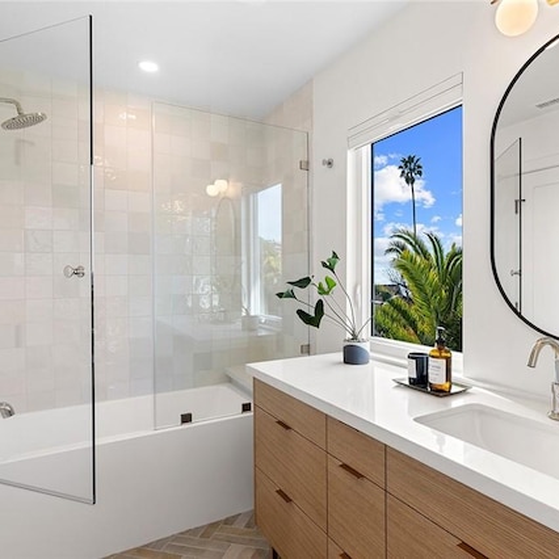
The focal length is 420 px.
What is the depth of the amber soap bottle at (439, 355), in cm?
147.8
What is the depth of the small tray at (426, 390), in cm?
151.7
